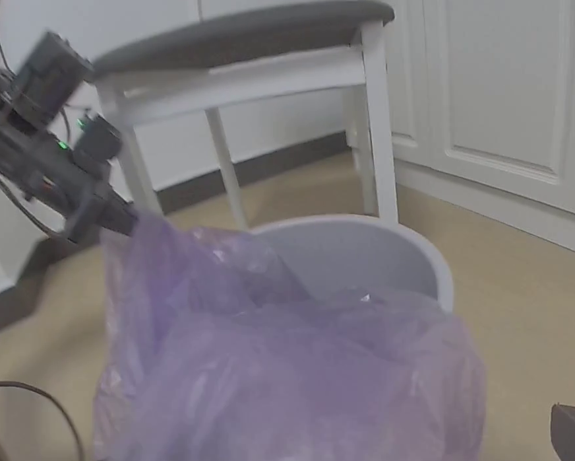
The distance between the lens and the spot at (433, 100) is 0.72 m.
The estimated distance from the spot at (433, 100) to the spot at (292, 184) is 0.57 m.
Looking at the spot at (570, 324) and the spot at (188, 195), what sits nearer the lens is the spot at (570, 324).
